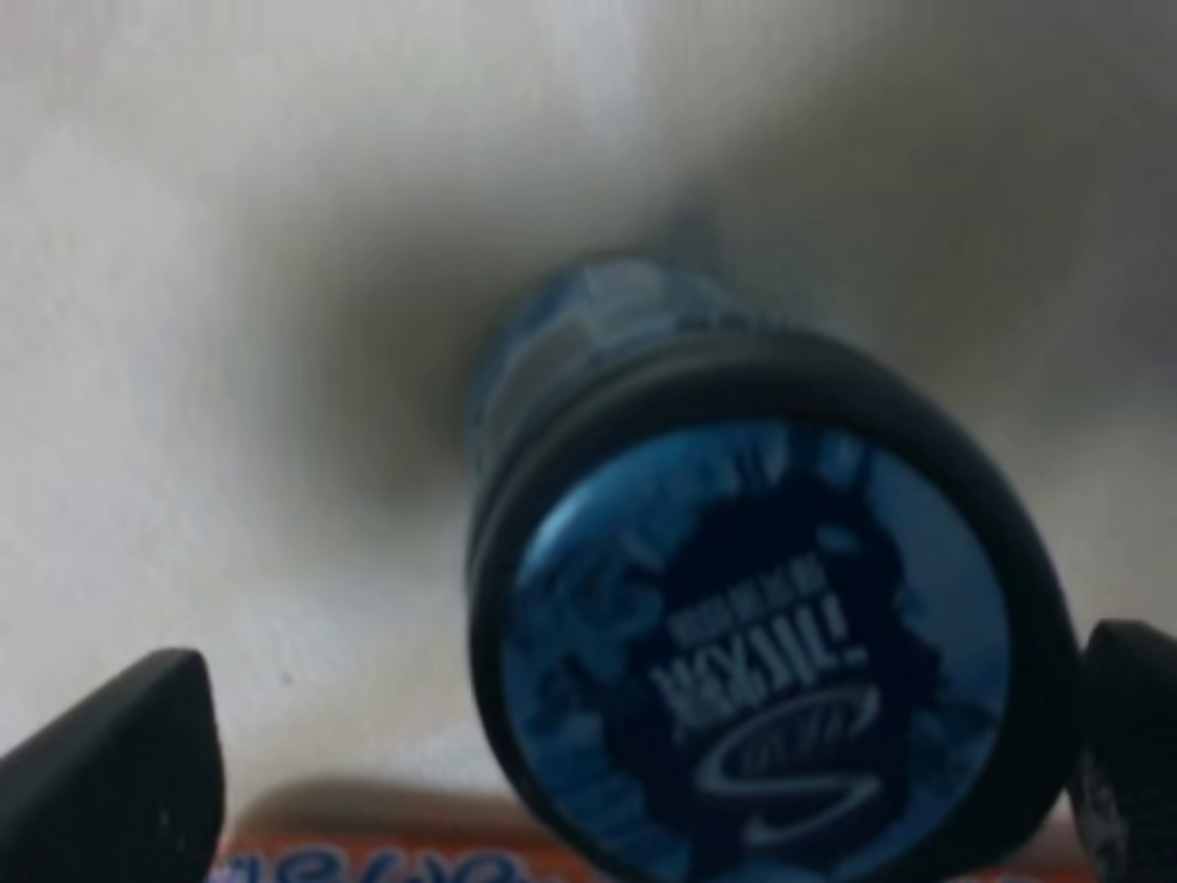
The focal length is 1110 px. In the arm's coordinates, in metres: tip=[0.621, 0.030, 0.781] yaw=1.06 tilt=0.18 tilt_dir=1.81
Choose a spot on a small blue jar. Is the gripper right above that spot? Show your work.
Small blue jar: pixel (764, 644)
Where the gripper would land: (576, 557)
Offset right in the image ≈ 0.005 m
Offset up in the image ≈ 0.024 m, after correcting for the viewing angle (in raw pixels, the point is below the landing spot)
Image right, in the arm's axes = (cos(yaw), sin(yaw)) = (cos(1.06), sin(1.06)) = (0.489, 0.872)
Image up, in the arm's axes = (-sin(yaw), cos(yaw)) = (-0.872, 0.489)
Move = offset right · image right + offset up · image up = 0.005 · (0.489, 0.872) + 0.024 · (-0.872, 0.489) = (-0.018, 0.016) m
New position = tip + move = (0.621, 0.030) + (-0.018, 0.016) = (0.603, 0.046) m
Length of the move = √((-0.018)² + 0.016²) = 0.024 m
Lined up (within 0.02 m)? 0.024 ≥ 0.02, so no
